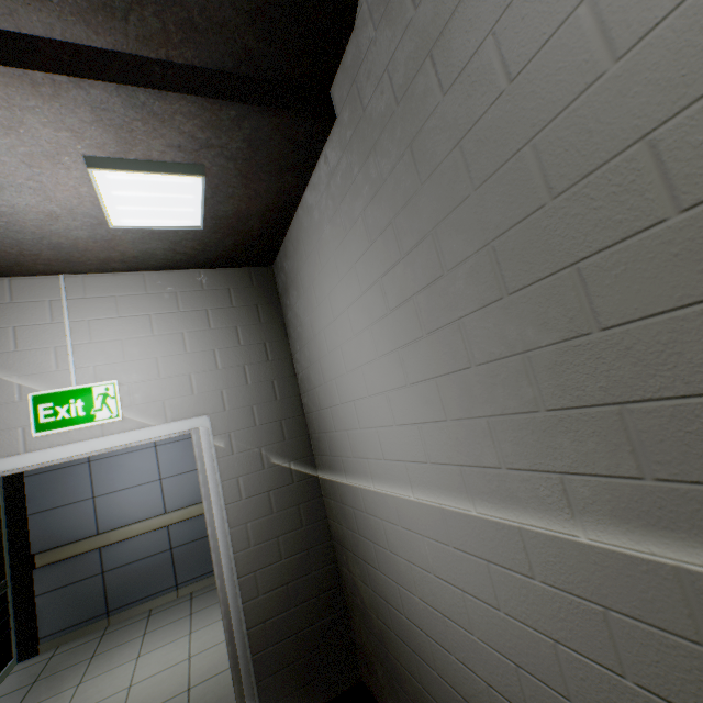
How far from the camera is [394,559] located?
1873 mm

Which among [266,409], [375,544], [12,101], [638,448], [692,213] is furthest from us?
[266,409]

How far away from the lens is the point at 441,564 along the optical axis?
4.91 ft

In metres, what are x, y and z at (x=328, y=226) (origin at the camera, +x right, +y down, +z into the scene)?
(-0.13, -0.70, 1.99)

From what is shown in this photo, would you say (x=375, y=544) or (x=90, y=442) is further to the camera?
(x=90, y=442)

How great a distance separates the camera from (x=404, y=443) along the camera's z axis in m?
1.61

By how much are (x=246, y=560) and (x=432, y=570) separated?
61.1 inches

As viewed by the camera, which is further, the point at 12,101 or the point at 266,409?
the point at 266,409

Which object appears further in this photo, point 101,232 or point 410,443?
point 101,232

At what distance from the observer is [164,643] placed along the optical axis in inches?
150

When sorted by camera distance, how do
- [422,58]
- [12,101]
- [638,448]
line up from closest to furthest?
[638,448]
[422,58]
[12,101]

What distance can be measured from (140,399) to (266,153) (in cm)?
185

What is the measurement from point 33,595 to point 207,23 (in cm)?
621

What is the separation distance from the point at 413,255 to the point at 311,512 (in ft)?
7.34

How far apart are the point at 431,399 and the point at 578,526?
610mm

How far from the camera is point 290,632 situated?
252 cm

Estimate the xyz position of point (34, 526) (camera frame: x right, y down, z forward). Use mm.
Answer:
(-4064, 2247, 4508)

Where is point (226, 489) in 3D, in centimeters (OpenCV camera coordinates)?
(-91, 101, 257)

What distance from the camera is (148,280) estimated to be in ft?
8.87

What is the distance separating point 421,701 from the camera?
1845 mm

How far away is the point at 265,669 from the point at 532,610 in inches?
87.4

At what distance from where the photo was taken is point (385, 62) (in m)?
1.33

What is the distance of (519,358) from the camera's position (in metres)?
1.00
